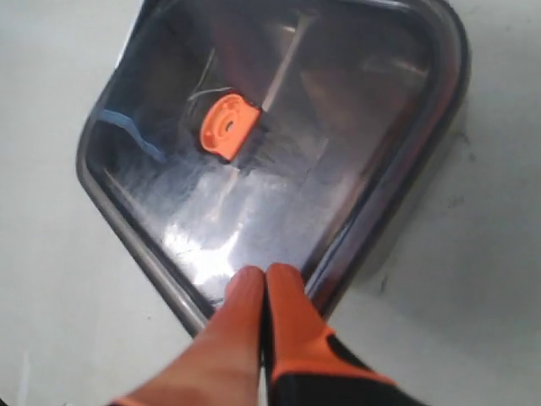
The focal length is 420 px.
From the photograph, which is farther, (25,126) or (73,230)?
(25,126)

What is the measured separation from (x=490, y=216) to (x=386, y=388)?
0.149 meters

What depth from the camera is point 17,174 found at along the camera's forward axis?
1.783ft

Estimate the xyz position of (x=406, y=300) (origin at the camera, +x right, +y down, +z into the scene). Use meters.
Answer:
(0.068, 0.057, 0.207)

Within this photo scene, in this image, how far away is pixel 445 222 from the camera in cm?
19.9

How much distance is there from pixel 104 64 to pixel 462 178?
369mm

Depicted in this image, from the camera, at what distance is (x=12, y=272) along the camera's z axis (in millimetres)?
522

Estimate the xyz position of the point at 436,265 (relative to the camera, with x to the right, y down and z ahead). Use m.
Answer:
(0.080, 0.038, 0.200)

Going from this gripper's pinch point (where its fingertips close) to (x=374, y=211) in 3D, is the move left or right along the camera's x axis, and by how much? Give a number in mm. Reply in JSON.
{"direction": "right", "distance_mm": 33}

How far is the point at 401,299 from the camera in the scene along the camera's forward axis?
0.684 ft

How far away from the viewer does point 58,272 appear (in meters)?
0.447

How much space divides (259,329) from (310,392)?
0.024 m

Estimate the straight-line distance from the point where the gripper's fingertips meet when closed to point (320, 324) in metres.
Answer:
0.037

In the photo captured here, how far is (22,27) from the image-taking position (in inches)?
23.23

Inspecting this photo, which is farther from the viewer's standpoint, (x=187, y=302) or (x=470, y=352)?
(x=470, y=352)

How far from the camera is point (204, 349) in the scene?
0.074 meters

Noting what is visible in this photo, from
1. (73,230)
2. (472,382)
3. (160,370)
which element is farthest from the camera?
(73,230)

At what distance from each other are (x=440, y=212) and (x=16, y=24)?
65.4 cm

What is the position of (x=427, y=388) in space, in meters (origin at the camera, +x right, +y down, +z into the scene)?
(0.074, 0.095, 0.196)

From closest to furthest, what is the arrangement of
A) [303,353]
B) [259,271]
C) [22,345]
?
[303,353] → [259,271] → [22,345]

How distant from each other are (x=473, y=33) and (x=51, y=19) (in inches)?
20.03

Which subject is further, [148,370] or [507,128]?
[148,370]

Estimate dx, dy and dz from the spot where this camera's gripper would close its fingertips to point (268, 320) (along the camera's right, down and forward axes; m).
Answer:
(0.000, 0.000, -0.023)

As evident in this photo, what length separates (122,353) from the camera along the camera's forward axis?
0.356 m

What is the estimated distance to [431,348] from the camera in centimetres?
19.7

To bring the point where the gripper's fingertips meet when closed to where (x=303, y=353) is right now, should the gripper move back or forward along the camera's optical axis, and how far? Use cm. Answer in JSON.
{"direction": "back", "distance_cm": 4.6}

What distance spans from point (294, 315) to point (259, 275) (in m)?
0.021
